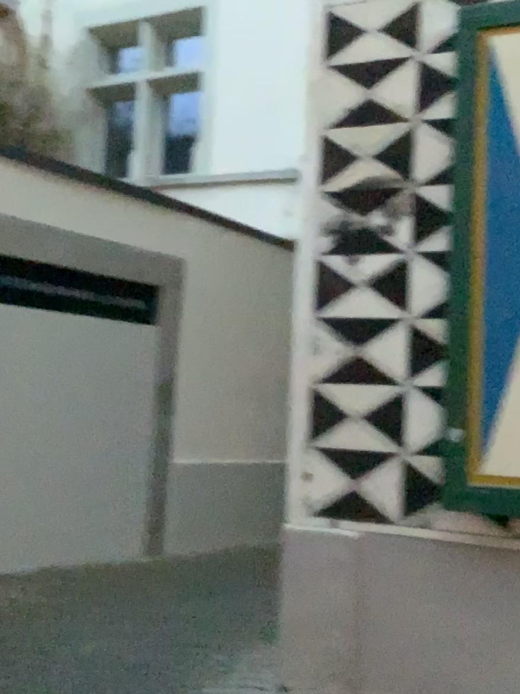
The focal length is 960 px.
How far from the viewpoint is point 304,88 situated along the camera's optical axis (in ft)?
13.5

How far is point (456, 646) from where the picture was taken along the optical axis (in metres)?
3.57

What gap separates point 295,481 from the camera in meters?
3.93

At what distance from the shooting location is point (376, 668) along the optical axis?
370 cm

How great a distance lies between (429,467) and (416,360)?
0.42 metres

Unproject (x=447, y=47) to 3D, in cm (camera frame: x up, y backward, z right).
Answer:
(118, -369, 74)

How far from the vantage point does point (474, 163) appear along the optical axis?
3.55 metres

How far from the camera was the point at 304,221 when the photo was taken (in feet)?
13.2

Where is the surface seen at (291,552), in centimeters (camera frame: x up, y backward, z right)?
(-82, -385, 13)

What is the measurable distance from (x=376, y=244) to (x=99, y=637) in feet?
7.09

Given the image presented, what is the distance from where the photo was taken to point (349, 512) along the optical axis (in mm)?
3834

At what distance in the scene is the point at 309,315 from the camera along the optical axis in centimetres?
397

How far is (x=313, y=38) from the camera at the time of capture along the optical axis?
4.06m

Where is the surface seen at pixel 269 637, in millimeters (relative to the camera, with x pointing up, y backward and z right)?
(-1358, -4551, 46)
